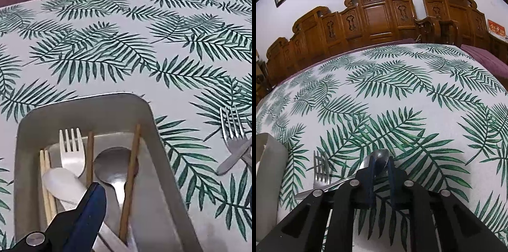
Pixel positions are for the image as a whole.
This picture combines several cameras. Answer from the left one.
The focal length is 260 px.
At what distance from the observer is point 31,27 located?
47.4 centimetres

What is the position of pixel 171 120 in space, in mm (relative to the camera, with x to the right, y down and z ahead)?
(52, -6, 297)

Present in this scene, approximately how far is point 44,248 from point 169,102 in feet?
0.855

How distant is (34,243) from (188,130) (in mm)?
232

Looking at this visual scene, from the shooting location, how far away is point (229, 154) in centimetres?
26.0

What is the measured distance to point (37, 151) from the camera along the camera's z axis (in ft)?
0.863

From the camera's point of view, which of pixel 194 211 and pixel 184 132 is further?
pixel 184 132

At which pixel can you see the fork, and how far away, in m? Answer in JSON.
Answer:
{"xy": [233, 125], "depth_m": 0.286}

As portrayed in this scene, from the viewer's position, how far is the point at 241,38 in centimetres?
42.4

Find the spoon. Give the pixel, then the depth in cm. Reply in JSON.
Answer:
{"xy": [244, 147], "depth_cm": 26.4}

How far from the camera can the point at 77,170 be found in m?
0.252

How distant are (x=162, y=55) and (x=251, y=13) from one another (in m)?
0.287

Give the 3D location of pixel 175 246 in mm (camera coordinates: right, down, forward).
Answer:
(37, 101, 201)

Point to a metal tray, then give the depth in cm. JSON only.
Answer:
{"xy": [32, 170], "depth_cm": 23.9}

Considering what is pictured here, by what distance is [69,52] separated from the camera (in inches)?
15.87

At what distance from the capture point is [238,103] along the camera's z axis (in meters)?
0.310

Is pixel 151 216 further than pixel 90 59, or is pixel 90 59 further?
pixel 90 59

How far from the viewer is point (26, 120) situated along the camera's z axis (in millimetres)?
234

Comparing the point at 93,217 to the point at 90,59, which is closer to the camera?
the point at 93,217

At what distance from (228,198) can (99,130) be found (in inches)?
5.80
